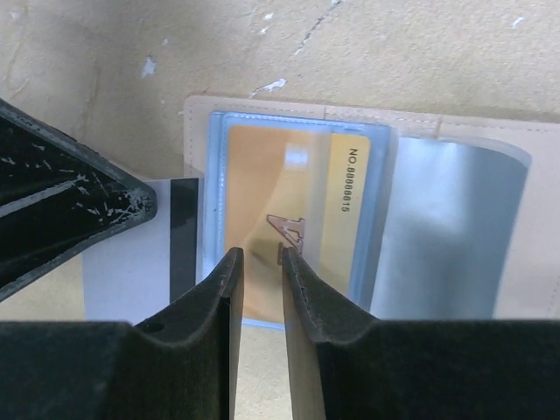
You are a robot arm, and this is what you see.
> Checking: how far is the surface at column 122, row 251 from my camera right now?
0.167 meters
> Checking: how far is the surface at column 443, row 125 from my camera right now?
0.147 meters
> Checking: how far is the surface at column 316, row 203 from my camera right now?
0.157 meters
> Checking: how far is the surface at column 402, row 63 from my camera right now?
0.143 meters
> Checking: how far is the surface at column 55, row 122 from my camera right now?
0.171 meters
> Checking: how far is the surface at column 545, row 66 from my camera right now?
0.136 meters
